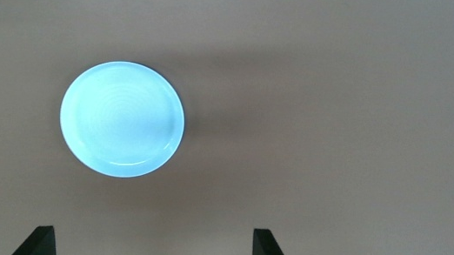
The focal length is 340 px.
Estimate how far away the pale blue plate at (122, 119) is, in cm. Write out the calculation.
Actual size: about 18.9 cm
Edges: (60, 119), (183, 119)
Apparent size = 183 - 60 = 123 px
Depth = focal length * actual size / apparent size = 340 * 18.9 / 123 = 52.2 cm
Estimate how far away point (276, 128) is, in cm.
53.4
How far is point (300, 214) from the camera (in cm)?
58.2
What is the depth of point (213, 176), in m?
0.557
